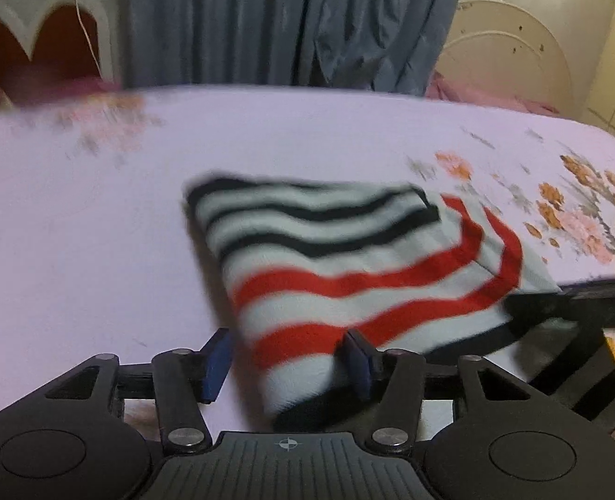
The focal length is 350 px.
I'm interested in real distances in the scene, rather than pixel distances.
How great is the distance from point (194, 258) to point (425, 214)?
0.533 ft

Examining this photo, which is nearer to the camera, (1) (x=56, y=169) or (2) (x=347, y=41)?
(1) (x=56, y=169)

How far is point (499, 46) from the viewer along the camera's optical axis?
1.616 metres

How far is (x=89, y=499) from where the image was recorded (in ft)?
0.121

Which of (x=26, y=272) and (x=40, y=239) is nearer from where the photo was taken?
(x=26, y=272)

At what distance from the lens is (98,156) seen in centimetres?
30.2

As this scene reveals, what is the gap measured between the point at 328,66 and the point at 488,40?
42.24 inches

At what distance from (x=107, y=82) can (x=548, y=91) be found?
279.0 cm

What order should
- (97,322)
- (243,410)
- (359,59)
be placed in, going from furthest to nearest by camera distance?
(359,59), (97,322), (243,410)

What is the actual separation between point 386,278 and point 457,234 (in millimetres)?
75

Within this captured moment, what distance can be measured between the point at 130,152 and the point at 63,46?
1.369 metres

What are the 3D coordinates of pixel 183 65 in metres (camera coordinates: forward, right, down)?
(1.294, -0.532, -0.806)

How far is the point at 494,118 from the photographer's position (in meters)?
0.585

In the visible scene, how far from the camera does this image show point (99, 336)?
177mm

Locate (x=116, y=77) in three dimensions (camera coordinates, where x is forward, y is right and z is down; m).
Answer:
(1.243, -0.844, -0.775)

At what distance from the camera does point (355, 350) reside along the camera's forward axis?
12.2 cm

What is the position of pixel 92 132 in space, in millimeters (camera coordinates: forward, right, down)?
(334, -249, -138)

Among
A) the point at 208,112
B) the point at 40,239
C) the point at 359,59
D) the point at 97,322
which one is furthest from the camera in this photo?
the point at 359,59

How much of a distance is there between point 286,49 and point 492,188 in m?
1.325

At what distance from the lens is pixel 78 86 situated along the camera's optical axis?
3.757ft

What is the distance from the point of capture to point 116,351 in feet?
0.567

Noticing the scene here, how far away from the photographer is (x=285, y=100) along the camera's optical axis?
460 millimetres

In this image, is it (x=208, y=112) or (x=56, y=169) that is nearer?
(x=56, y=169)
